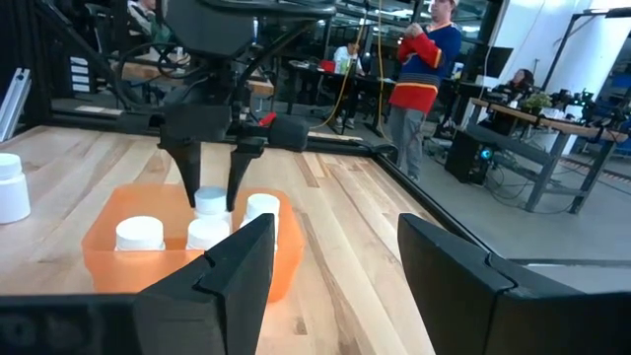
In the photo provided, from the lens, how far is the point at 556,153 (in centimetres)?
278.6

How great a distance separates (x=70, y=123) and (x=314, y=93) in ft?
11.01

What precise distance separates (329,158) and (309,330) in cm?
51.3

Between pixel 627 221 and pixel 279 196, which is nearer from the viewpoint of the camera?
pixel 279 196

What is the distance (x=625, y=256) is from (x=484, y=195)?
1122mm

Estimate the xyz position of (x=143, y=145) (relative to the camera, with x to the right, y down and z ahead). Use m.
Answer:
(-0.338, -0.063, 0.638)

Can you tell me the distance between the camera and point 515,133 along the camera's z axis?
3218 millimetres

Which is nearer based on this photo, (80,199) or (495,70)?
(80,199)

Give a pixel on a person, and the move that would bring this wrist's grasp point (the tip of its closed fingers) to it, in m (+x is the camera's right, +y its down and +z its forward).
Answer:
[421, 68], offset (0.774, -0.801, 2.200)

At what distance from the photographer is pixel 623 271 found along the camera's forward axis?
7.581ft

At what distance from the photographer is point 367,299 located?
1.125ft

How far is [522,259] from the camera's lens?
2.21 meters

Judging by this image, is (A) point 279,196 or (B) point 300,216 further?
(B) point 300,216

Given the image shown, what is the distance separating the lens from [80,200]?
0.42 meters

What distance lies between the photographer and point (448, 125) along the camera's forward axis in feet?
12.86

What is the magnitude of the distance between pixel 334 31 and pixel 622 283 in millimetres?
3518

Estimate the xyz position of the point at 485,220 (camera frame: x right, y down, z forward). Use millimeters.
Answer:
(1466, 369, 2709)

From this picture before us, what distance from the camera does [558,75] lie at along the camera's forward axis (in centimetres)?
350.9
